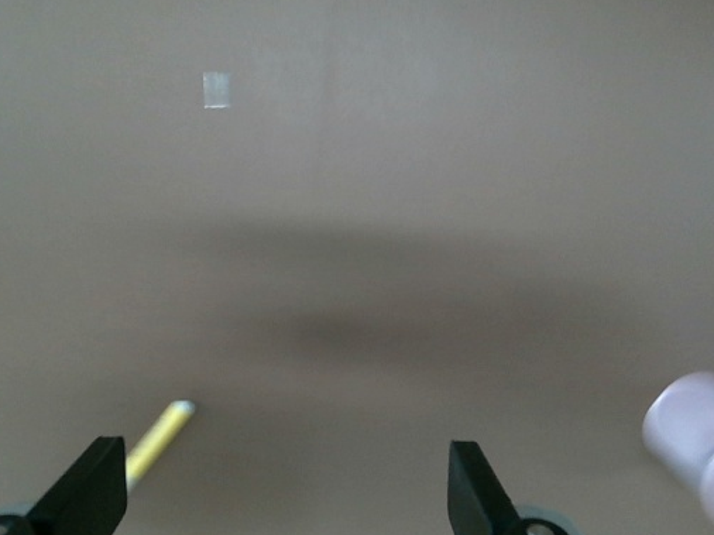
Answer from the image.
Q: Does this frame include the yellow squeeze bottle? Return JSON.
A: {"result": false}
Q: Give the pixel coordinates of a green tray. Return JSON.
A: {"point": null}
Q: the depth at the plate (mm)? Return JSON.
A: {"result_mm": null}
